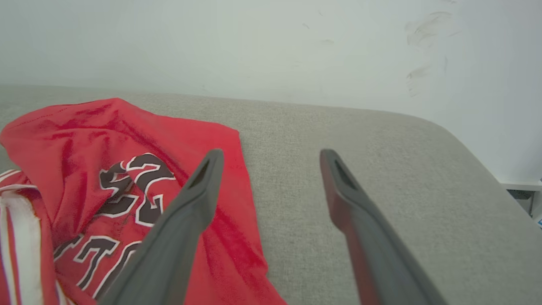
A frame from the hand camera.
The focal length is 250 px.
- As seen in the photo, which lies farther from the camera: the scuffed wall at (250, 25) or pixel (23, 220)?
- the scuffed wall at (250, 25)
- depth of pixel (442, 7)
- 444 millimeters
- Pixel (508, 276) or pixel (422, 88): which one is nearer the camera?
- pixel (508, 276)
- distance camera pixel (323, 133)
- 339 millimeters
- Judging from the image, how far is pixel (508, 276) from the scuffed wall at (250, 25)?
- 519 millimeters
